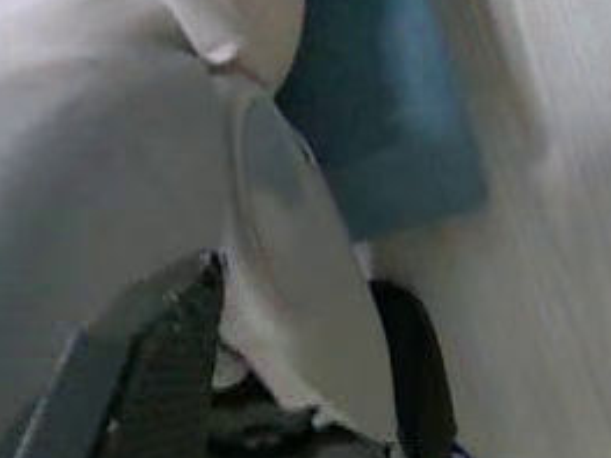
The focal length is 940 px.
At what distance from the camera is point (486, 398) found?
0.579 metres

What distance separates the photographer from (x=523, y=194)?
593 millimetres

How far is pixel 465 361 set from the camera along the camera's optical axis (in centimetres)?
58.6

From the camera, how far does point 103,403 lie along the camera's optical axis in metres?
0.084

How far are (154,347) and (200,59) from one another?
183 millimetres

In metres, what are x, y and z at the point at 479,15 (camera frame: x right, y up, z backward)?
(0.116, 0.143, -0.621)

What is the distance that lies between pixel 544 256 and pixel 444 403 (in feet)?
0.361

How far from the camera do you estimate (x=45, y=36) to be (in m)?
0.256

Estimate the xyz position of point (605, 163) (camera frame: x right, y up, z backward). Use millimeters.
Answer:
(189, 41, -584)

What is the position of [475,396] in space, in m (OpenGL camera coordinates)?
(0.104, -0.102, -0.581)

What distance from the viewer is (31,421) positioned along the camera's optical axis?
82 millimetres

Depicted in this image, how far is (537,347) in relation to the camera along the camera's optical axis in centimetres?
57.8

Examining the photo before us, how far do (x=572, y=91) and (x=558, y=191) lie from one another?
0.065 meters

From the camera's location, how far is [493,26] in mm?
615

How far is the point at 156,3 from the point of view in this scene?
260mm
